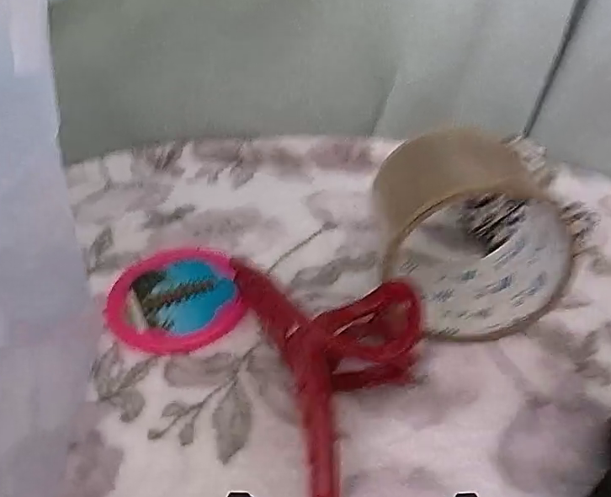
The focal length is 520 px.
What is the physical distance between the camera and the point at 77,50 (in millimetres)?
313

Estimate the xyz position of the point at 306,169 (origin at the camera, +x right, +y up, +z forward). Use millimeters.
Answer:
(0, 54, 350)

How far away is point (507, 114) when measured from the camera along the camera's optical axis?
1.101ft

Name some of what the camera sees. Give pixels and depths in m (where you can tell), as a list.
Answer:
- pink round pocket mirror [175, 312]
- floral cloth [200, 403]: 0.201 m

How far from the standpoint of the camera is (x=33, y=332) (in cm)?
16.2

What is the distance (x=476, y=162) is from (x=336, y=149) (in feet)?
0.53

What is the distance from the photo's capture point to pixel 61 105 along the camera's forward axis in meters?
0.34

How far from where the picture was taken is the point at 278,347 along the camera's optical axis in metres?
0.20

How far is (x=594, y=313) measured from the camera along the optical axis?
0.25 metres

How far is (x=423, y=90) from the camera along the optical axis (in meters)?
0.32

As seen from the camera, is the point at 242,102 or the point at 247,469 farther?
the point at 242,102

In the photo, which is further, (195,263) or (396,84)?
(396,84)

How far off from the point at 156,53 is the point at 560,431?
31.9 centimetres

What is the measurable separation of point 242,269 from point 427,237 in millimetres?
112

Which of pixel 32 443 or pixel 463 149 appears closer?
pixel 32 443

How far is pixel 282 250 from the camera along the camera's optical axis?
281mm

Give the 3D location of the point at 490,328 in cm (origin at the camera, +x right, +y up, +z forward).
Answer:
(8.6, -3.5, 23.0)

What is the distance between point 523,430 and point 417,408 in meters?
0.04
